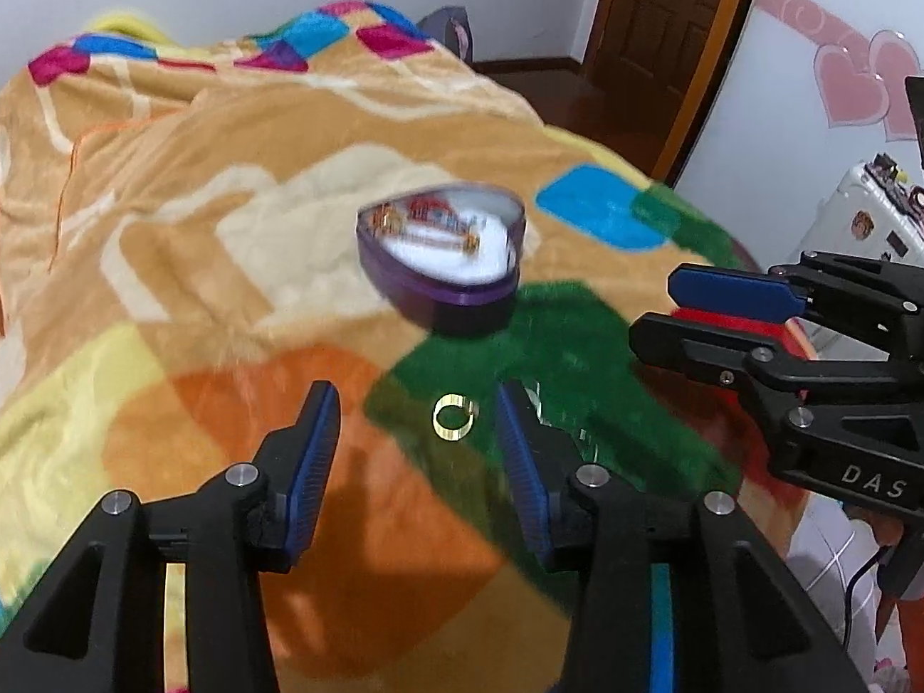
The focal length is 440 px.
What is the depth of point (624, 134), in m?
1.692
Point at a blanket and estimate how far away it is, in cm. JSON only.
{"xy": [170, 277], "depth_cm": 23.7}
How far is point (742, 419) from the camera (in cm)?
19.1
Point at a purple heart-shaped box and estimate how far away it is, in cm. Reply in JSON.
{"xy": [471, 297], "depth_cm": 21.0}
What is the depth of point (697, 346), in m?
0.118
